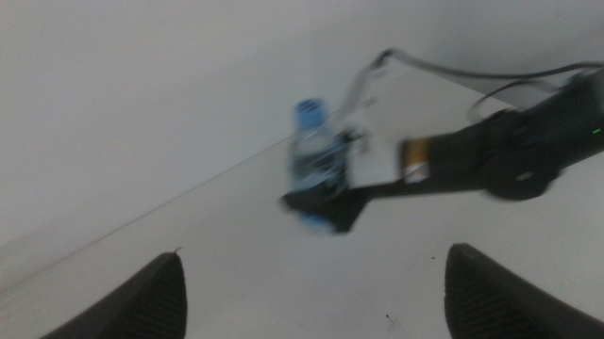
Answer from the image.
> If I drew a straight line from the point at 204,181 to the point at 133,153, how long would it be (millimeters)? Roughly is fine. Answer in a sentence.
The estimated distance from the point at 133,153 to the point at 204,181 is 137 mm.
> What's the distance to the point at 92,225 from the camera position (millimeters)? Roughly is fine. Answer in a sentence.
The point at 92,225 lies at roughly 621 mm from the camera.
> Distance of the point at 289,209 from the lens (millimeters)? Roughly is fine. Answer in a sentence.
The distance from the camera to the point at 289,209 is 481 mm.
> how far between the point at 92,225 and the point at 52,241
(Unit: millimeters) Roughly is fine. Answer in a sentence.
A string stretched from the point at 92,225 to the point at 52,241 would measure 54 mm.
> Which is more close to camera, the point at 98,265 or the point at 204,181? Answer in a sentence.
Between the point at 98,265 and the point at 204,181, the lens is nearest to the point at 98,265.
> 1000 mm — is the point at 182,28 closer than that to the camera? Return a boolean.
True
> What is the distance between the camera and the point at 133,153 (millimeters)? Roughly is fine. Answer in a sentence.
As far as I can tell, the point at 133,153 is 603 mm from the camera.
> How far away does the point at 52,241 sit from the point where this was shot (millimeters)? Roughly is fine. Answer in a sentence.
The camera sees the point at 52,241 at a depth of 595 mm.
